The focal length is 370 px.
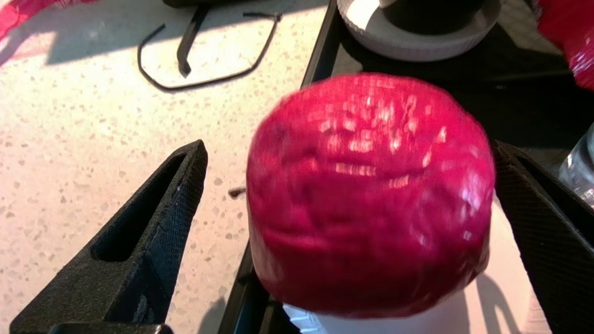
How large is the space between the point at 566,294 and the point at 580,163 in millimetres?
99

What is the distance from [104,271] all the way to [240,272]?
9.4 centimetres

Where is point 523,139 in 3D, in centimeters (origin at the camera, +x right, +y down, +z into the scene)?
(12.3, -1.5, 19.5)

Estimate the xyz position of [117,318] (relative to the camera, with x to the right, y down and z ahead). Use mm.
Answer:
(-32, 27, 68)

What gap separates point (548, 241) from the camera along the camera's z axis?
8.5 centimetres

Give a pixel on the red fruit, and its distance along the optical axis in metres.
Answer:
(368, 196), 0.087 metres

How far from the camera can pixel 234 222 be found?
0.596ft

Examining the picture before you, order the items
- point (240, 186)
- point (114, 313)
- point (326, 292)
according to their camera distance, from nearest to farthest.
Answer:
point (114, 313) < point (326, 292) < point (240, 186)

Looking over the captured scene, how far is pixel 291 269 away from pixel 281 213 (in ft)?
0.048

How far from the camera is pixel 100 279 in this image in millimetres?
72

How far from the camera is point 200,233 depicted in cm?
18.0

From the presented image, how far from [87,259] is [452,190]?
3.17 inches

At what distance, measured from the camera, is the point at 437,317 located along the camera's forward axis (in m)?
0.140

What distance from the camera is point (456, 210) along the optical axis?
86mm

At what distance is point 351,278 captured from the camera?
0.090 m

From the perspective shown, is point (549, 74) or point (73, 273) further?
point (549, 74)

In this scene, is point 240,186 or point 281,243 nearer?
point 281,243

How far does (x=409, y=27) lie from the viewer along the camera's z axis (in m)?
0.262
